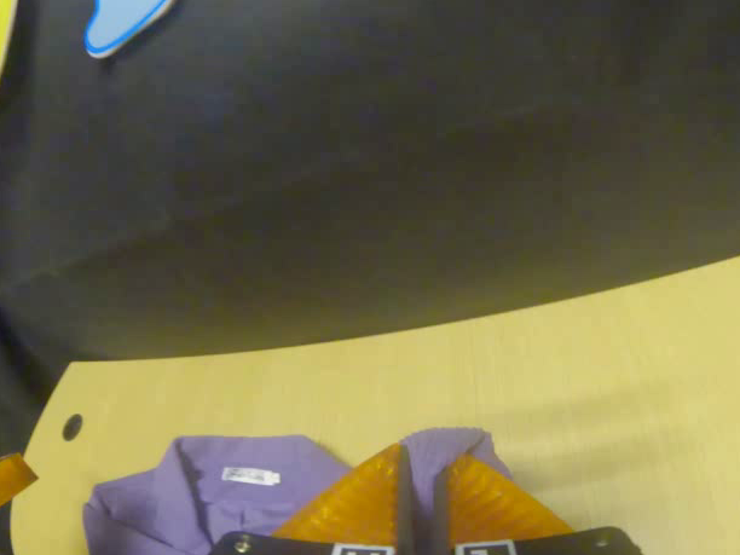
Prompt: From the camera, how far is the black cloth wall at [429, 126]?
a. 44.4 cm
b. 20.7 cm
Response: b

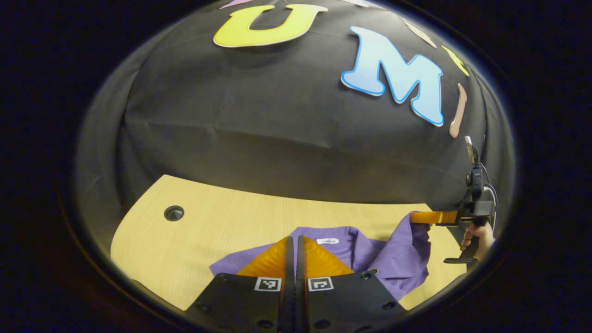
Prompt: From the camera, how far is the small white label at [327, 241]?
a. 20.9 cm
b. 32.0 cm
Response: b

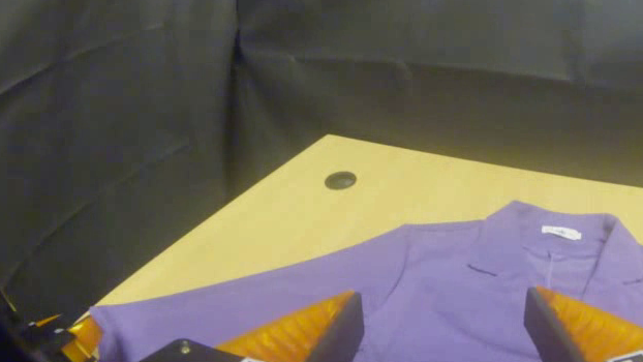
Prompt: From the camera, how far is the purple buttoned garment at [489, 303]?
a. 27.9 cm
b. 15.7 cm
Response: a

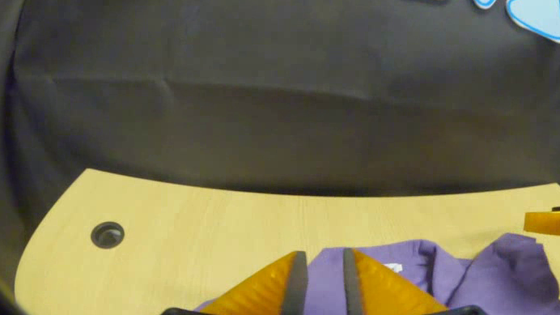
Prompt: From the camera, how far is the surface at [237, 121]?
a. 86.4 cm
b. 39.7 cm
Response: b

